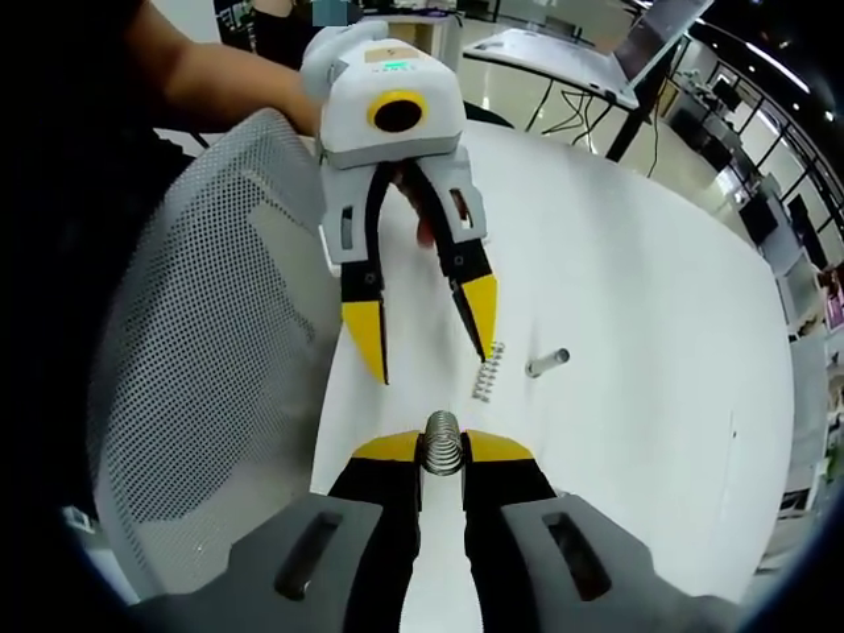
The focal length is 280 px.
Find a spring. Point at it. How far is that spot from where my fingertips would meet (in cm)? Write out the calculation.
Where the fingertips would meet: at (441, 438), depth ≈ 12.5 cm
Spring: at (482, 392), depth ≈ 23.0 cm
Ahead = object depth - fingertip depth = 23.0 - 12.5 = 10.5 cm
Right of the fingertips ≈ 3.8 cm
Down from the fingertips ≈ 0.8 cm
Straight-line distance = √(ahead² + right² + down²) = √(10.5² + 3.8² + 0.8²) = 11.2 cm
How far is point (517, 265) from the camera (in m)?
0.28
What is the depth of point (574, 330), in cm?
25.8
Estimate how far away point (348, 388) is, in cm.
22.6
